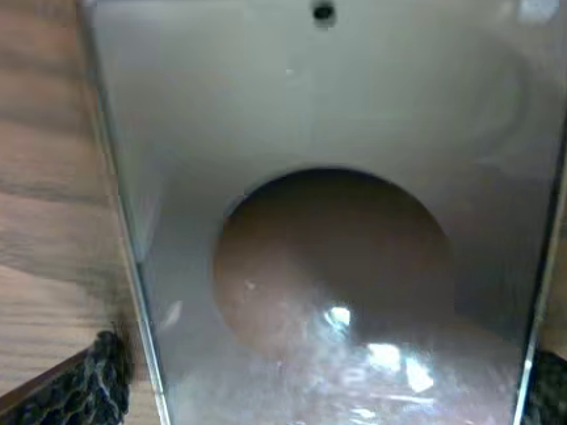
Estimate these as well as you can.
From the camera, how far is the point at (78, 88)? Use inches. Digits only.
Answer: 3.3
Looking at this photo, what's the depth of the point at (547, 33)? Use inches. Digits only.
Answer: 2.5
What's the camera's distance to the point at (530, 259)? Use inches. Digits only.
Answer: 3.0
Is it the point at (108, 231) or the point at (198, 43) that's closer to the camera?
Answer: point at (198, 43)
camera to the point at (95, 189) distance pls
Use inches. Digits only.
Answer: 3.6
